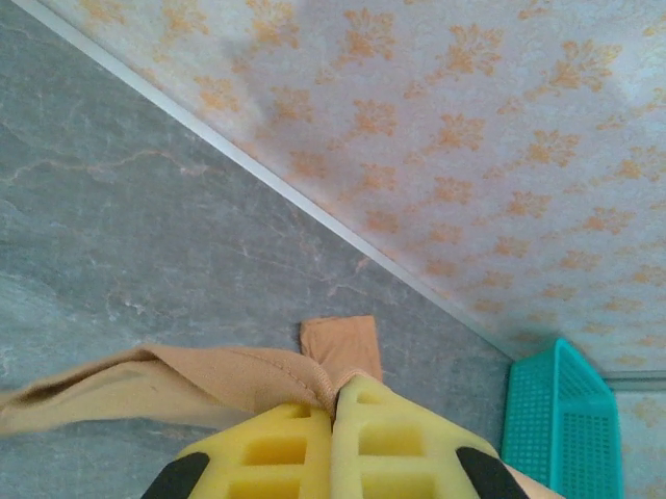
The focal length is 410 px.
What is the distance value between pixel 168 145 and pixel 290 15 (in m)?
0.197

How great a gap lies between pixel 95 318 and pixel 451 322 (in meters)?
0.555

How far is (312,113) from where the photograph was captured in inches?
18.48

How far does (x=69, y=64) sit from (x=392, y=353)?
21.03 inches

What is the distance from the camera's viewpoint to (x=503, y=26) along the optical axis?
0.342 metres

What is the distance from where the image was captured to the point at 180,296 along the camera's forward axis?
16.84 inches

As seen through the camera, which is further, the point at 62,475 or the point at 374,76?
the point at 374,76

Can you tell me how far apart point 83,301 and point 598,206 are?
0.562 m

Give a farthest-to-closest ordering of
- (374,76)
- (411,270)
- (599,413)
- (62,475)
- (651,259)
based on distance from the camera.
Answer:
(599,413), (411,270), (651,259), (374,76), (62,475)

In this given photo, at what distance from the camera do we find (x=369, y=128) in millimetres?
467

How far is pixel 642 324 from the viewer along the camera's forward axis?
0.663m

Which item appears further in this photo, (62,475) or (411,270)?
(411,270)

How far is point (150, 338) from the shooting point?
39.8cm

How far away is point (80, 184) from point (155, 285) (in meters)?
0.121

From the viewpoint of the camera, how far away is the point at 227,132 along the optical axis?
1.690 feet

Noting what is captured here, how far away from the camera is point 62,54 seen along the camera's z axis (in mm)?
416

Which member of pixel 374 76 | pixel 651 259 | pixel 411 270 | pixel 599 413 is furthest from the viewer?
pixel 599 413

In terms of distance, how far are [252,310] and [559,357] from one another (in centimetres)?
58.5

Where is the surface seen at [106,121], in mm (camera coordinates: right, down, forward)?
(-232, -136, 426)

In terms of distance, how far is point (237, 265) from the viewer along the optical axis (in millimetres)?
481

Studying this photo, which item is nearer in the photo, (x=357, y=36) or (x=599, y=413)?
(x=357, y=36)

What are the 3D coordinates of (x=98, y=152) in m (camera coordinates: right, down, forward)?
(-0.233, -0.100, 0.412)

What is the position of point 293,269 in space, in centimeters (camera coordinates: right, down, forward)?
(-4.4, 2.5, 53.1)
